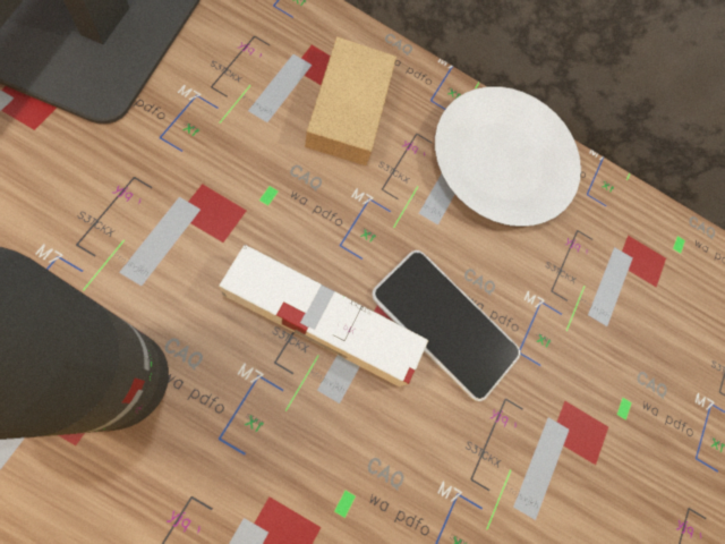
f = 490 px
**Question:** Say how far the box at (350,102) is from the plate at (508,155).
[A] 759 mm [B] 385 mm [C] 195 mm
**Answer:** [C]

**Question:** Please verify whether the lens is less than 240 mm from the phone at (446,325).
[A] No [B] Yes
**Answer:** [A]

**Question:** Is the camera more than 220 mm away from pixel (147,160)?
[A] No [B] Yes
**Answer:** [B]

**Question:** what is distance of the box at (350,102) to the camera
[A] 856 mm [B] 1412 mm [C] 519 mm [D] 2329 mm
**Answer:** [C]

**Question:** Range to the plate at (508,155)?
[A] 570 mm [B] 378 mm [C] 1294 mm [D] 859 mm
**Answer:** [A]

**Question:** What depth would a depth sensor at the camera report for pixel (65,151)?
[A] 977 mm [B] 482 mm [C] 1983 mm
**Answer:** [B]

